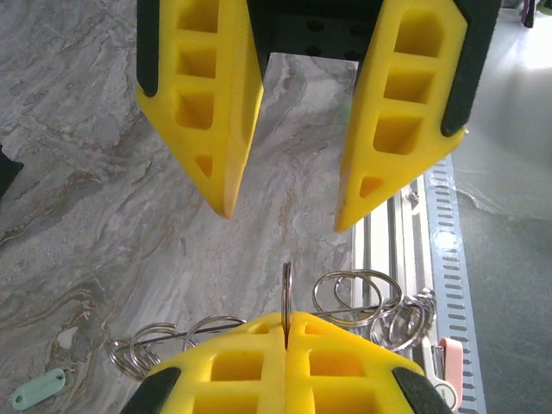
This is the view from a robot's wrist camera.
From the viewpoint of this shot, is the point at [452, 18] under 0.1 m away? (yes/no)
Yes.
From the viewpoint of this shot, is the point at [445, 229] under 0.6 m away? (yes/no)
Yes.
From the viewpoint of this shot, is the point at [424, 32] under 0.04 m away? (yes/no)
No.
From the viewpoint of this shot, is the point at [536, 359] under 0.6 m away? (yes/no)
Yes.
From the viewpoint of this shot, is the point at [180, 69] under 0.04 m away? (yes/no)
No.
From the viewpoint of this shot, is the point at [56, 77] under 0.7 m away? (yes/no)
Yes.
